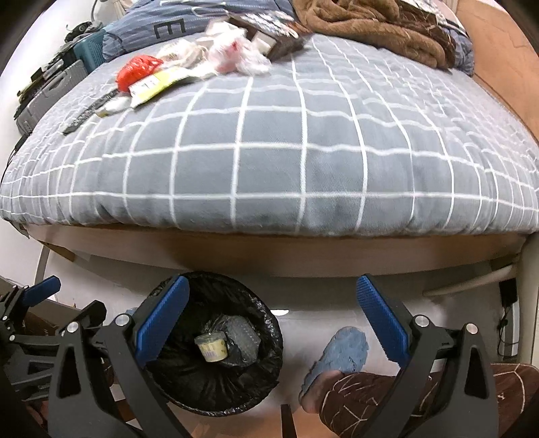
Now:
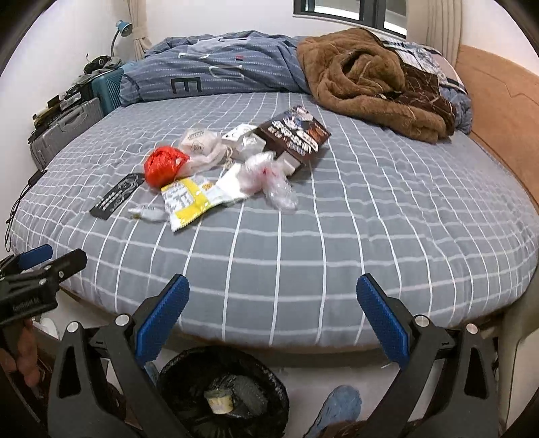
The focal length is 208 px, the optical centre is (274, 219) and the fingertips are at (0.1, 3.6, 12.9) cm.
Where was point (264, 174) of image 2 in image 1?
[234, 48]
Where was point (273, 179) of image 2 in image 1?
[244, 51]
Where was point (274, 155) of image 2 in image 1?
[245, 32]
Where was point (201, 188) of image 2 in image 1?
[169, 72]
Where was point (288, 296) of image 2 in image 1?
[253, 142]
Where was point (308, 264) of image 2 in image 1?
[281, 109]
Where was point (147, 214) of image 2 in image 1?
[111, 106]
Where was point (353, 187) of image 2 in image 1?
[340, 70]
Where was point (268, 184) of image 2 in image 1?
[239, 57]
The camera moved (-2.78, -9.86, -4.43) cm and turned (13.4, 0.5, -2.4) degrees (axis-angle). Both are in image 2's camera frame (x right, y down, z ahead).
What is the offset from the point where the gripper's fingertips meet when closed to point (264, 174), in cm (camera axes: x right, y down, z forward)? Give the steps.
Match in image 1: (234, 48)
Lens distortion: too large to triangulate
Depth ≈ 26.5 cm
Right of the camera = (x − centre x) × depth / focal length = (264 − 274) × 26.5 / 208 = -1.3 cm
Down from the camera = (y − centre y) × depth / focal length = (174 − 219) × 26.5 / 208 = -5.7 cm
From the fingertips = (right, down, depth) − fingertips = (-1.3, -5.7, 26.5) − (0.1, 3.6, 12.9) = (-1.4, -9.3, 13.6) cm
Would the fingertips close on that exact spot? no
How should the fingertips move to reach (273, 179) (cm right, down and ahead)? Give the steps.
Match in image 1: (244, 51)
Lens distortion: too large to triangulate
Depth ≈ 26.7 cm
Right of the camera = (x − centre x) × depth / focal length = (273 − 274) × 26.7 / 208 = -0.1 cm
Down from the camera = (y − centre y) × depth / focal length = (179 − 219) × 26.7 / 208 = -5.1 cm
From the fingertips = (right, down, depth) − fingertips = (-0.1, -5.1, 26.7) − (0.1, 3.6, 12.9) = (-0.2, -8.7, 13.8) cm
Would the fingertips close on that exact spot? no
